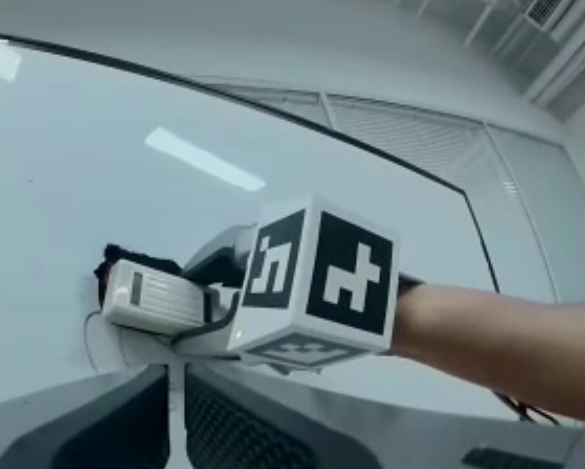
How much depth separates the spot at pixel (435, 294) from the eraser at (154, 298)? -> About 3.8 cm
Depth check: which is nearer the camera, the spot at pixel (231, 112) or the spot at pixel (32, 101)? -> The spot at pixel (32, 101)
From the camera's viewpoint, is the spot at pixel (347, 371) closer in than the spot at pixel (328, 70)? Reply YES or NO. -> YES
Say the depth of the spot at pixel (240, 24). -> About 145.1 cm
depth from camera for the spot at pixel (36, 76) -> About 27.2 cm
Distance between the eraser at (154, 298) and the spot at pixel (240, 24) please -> About 166.8 cm
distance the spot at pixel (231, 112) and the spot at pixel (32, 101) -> About 28.6 cm
